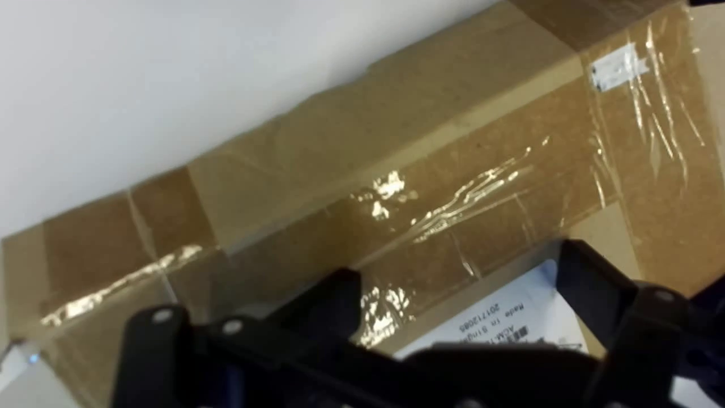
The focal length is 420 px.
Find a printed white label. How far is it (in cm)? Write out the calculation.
Position in the image: (618, 67)
Edges: (610, 53), (624, 82)
Size in pixels = sqrt((624 - 610)^2 + (82 - 53)^2) = 32 px
Real size ≈ 1.2 cm
Distance = focal length * real size / size in pixels = 420 * 1.2 / 32 = 15.8 cm
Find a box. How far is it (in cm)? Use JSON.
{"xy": [519, 136], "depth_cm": 14.6}
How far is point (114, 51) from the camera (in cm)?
14.3
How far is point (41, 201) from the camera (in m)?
0.144
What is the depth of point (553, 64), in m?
0.146
